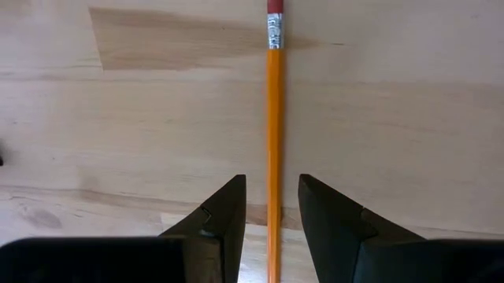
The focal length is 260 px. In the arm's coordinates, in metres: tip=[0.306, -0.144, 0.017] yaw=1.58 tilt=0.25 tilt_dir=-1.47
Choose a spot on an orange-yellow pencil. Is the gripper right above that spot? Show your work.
Orange-yellow pencil: at (274, 118)
Going straight down, the gripper lands at: (288, 155)
Error right in the picture ≈ -0.008 m
Error up in the picture ≈ 0.022 m
Picture right, in the arm's axes = (cos(yaw), sin(yaw)) = (cos(1.58), sin(1.58)) = (-0.009, 1.000)
Picture up, in the arm's axes = (-sin(yaw), cos(yaw)) = (-1.000, -0.009)
Move = error right × picture right + error up × picture up = -0.008 × (-0.009, 1.000) + 0.022 × (-1.000, -0.009) = (-0.022, -0.008) m
Target = tip + move = (0.306, -0.144) + (-0.022, -0.008) = (0.284, -0.152) m
Distance to move = √((-0.022)² + (-0.008)²) = 0.023 m
Lined up (within 0.02 m)? 0.023 ≥ 0.02, so no
